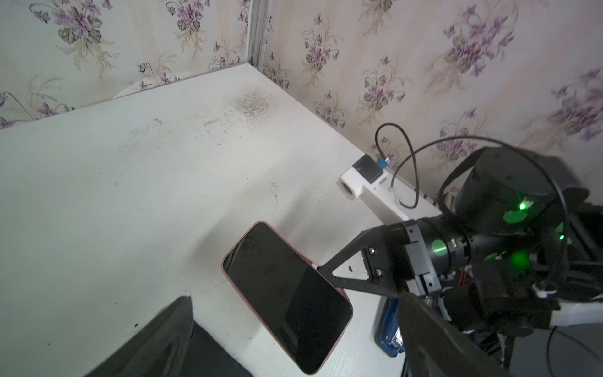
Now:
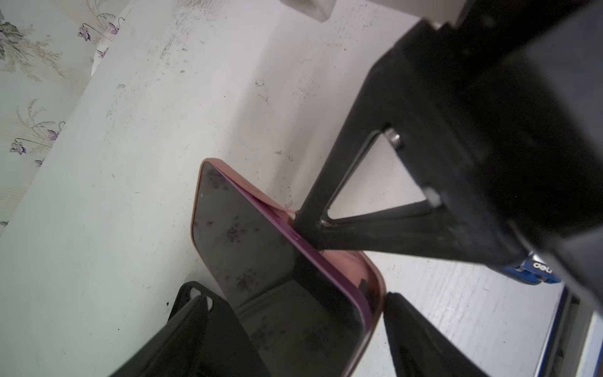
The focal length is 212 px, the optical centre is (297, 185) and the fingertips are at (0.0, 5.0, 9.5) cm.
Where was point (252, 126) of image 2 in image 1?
[262, 207]
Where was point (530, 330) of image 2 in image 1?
out of view
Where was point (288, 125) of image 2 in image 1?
[285, 218]
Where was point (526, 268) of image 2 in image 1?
[393, 341]
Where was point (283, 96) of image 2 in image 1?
[286, 199]
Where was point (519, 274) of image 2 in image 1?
[388, 348]
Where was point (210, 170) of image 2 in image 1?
[261, 228]
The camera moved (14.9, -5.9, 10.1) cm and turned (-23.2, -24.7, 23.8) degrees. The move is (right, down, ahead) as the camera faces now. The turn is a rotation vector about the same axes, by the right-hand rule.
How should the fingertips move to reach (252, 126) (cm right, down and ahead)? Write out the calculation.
Same point in image 1: (262, 207)
Lens distortion: small
Without the rotation = (262, 207) rotated by (23.2, 24.7, -23.8) degrees = (348, 113)
Shift in x = 348 - 252 = 96 px
Pixels from centre = 348 - 297 = 51 px
Depth = (focal length * move right - pixels from centre * move ahead) / shift = (212 * 14.9 - 51 * 10.1) / 96 = (3158.8 - 515.1) / 96 = 2643.7 / 96 = 27.5 cm
Right of the camera ~ -5.9 cm
Down from the camera ~ -7.3 cm
Offset = (right, down, depth) - fingertips = (-5.9, -7.3, 27.5) - (0.0, 5.0, 9.5) = (-5.9, -12.3, 18.0) cm
Would closing now pinch that exact spot? no
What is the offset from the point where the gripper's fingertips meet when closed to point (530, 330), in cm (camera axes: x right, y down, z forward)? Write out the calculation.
Same point in image 1: out of view, so can't triangulate
Depth by eye ~ 16.5 cm
Right of the camera ~ 18.2 cm
Down from the camera ~ 10.6 cm
Offset = (right, down, depth) - fingertips = (18.2, 10.6, 16.5) - (0.0, 5.0, 9.5) = (18.2, 5.6, 7.0) cm
Would closing now pinch that exact spot? no
